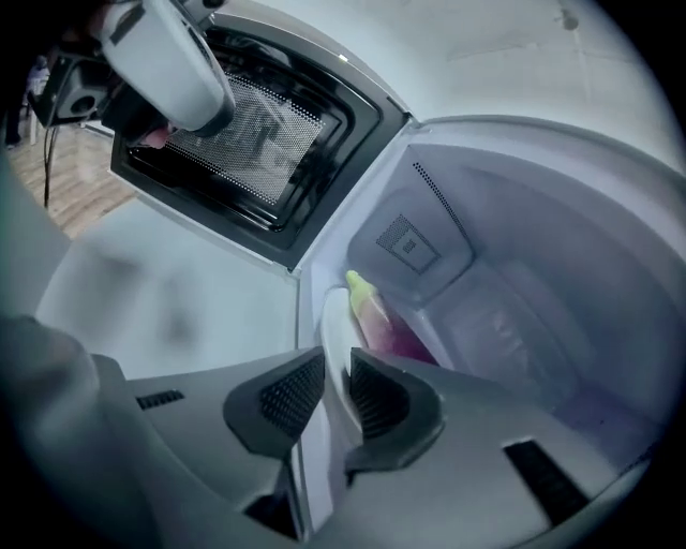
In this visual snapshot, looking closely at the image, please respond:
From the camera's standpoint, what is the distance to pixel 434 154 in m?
0.111

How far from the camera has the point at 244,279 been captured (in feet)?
0.612

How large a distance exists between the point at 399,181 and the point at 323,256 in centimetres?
12.5

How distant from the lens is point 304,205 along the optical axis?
17.5cm

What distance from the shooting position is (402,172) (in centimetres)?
14.7

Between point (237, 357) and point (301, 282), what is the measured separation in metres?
0.116

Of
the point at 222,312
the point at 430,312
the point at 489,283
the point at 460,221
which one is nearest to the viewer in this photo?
the point at 222,312

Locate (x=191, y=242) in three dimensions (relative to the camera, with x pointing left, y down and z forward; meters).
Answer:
(0.189, -0.034, 0.163)

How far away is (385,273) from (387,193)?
0.452 feet

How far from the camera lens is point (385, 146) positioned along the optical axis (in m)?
0.139

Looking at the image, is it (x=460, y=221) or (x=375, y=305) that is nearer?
(x=375, y=305)

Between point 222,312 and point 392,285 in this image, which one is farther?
point 392,285

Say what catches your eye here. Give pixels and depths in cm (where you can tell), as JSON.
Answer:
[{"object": "eggplant", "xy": [378, 316], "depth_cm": 13.9}, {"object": "white plate", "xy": [328, 321]}, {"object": "door", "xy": [248, 133], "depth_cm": 12.9}]

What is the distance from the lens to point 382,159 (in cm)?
14.6

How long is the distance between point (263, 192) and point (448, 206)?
23.1cm

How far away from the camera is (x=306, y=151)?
14.9 centimetres

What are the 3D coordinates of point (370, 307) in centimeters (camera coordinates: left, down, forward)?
(-2.8, 3.4, 14.3)

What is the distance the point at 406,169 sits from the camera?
0.145 meters
